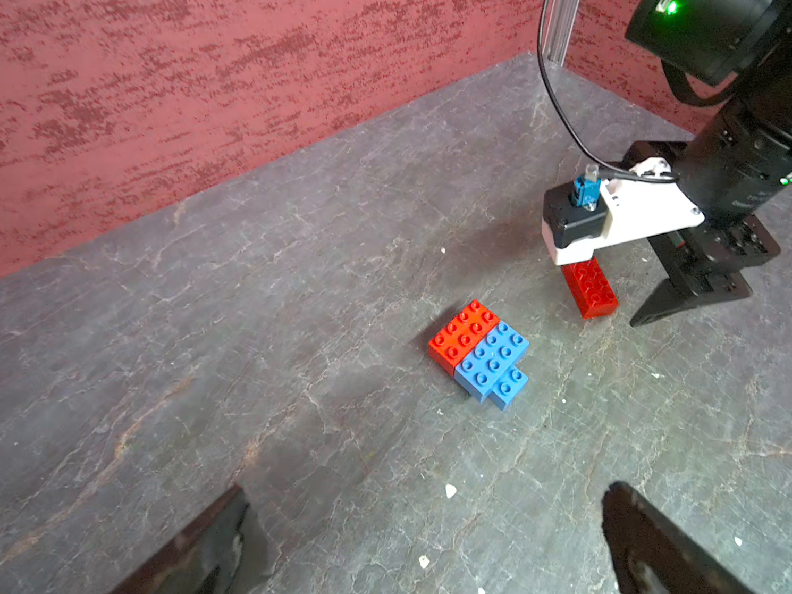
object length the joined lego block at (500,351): 7 cm.
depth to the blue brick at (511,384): 31 cm.
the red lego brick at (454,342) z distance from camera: 32 cm.
